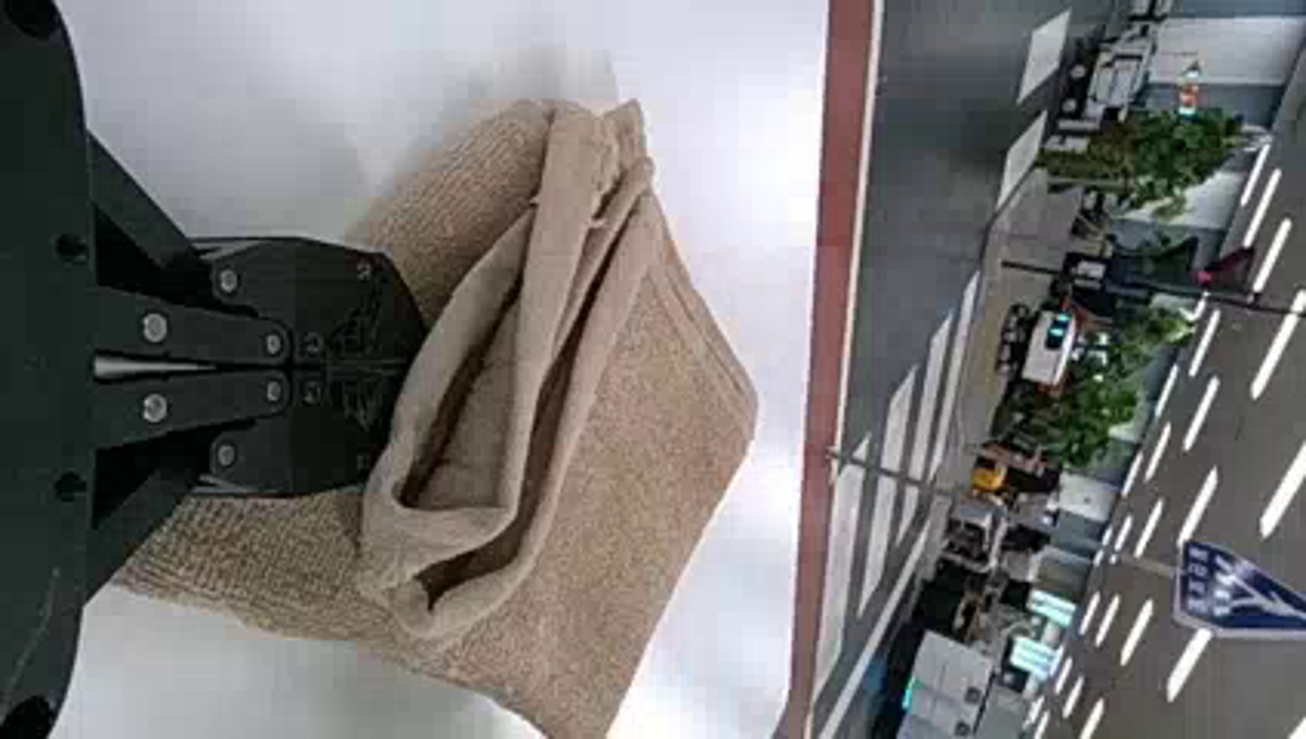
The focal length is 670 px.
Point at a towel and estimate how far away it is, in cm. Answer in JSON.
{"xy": [488, 565], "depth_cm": 21.9}
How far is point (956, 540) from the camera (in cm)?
797.0
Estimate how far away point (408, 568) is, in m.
0.193
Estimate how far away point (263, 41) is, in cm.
17.3
